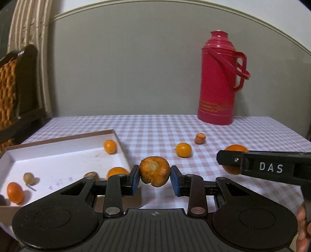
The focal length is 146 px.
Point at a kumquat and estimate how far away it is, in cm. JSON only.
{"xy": [183, 149], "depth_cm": 31.1}
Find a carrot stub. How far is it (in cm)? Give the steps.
Pixel: (154, 171)
Edge pixels: (153, 156), (155, 187)
Apparent span = √((155 - 153)² + (187 - 156)²) = 31 px
True span ≈ 3.3 cm
Depth = focal length · true span / apparent span = 146 · 3.3 / 31 = 15.5 cm
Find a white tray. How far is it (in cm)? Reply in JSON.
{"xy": [57, 155], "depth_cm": 30.3}
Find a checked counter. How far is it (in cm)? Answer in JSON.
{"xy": [242, 135], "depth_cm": 42.6}
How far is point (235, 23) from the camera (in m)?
0.465
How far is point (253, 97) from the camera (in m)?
0.610
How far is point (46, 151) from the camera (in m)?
0.287
